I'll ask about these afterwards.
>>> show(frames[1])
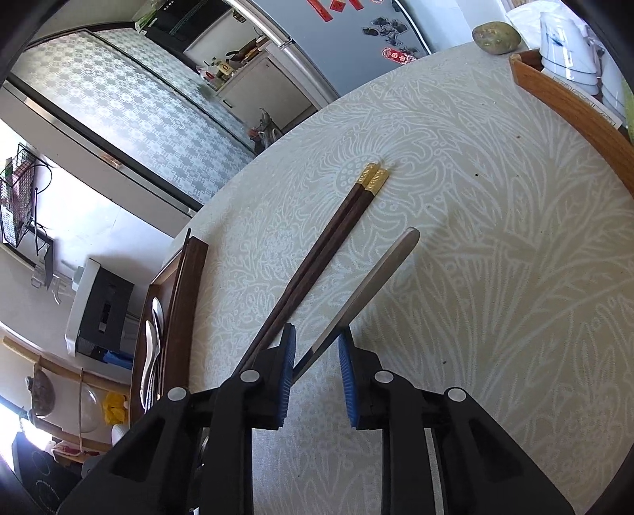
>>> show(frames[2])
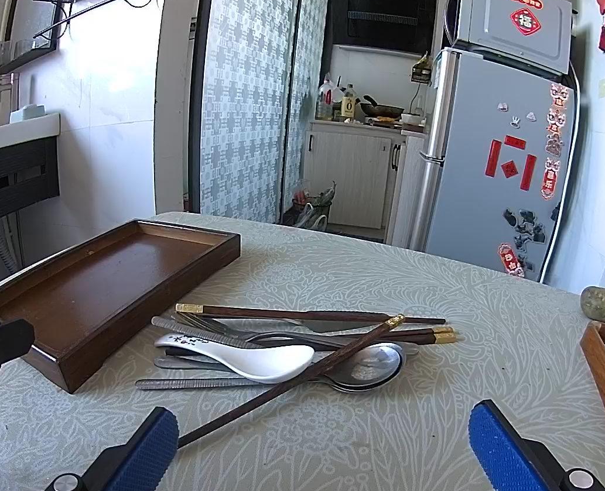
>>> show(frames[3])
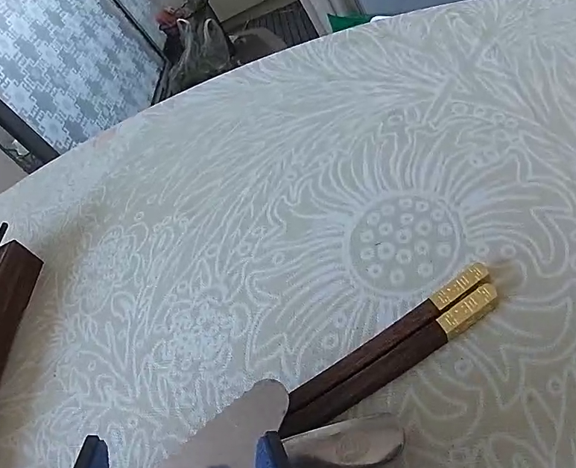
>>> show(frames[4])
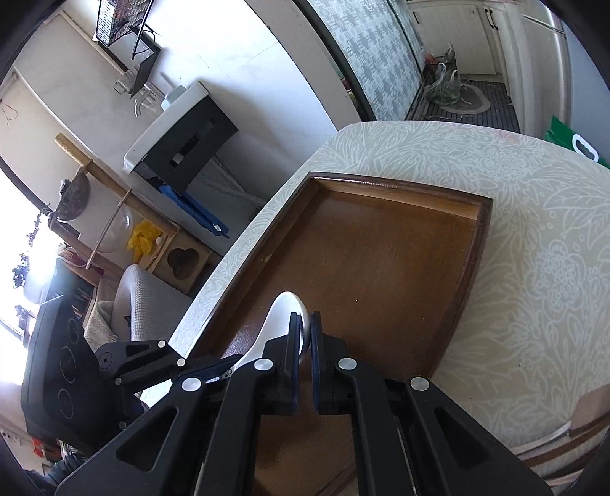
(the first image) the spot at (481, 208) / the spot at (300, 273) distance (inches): 5
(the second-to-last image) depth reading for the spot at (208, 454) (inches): 5
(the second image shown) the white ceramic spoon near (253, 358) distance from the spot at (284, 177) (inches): 72
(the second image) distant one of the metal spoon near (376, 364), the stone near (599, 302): stone
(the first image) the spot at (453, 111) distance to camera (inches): 6
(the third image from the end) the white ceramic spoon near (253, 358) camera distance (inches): 9
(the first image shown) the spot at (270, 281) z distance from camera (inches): 8
